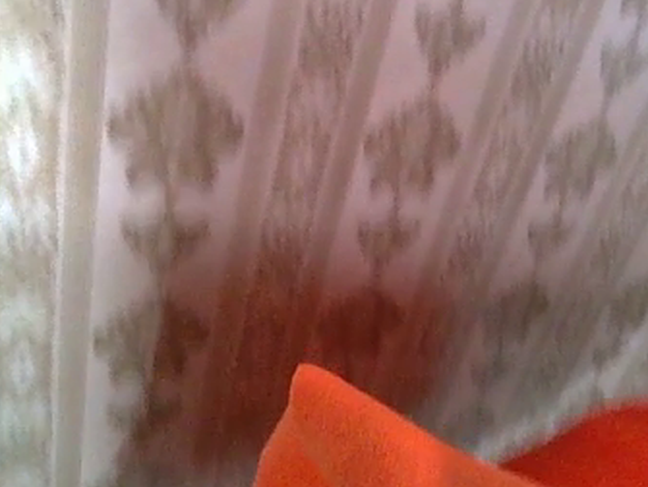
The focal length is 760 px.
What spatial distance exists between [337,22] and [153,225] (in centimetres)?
14.6

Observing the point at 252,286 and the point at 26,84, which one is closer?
the point at 26,84

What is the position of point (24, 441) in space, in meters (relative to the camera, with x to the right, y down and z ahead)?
(-0.179, 0.121, 0.475)

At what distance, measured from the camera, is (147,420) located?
1.652 feet

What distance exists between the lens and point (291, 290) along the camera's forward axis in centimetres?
49.0

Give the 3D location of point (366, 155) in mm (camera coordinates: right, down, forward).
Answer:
(26, -52, 455)

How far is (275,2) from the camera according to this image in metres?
0.385

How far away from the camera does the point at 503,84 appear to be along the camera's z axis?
1.515 ft

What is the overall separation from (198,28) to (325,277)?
7.13 inches

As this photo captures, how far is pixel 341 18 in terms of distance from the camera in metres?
0.401

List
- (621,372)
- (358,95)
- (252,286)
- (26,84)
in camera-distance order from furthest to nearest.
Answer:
(621,372) → (252,286) → (358,95) → (26,84)

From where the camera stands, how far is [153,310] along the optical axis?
1.504ft

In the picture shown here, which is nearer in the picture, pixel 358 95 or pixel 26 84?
pixel 26 84

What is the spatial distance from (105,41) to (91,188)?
0.076 meters

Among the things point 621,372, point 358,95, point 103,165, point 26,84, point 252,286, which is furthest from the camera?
point 621,372

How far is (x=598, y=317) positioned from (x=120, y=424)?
401mm

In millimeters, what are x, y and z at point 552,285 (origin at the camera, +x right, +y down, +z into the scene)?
(184, 33, 589)

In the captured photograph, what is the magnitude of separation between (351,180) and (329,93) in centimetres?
5.9

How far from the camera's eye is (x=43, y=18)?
0.352 meters

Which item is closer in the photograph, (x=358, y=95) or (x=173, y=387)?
(x=358, y=95)

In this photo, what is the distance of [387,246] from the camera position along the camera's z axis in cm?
50.0

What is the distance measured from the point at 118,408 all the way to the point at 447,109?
27.7cm

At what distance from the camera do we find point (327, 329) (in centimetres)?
52.1
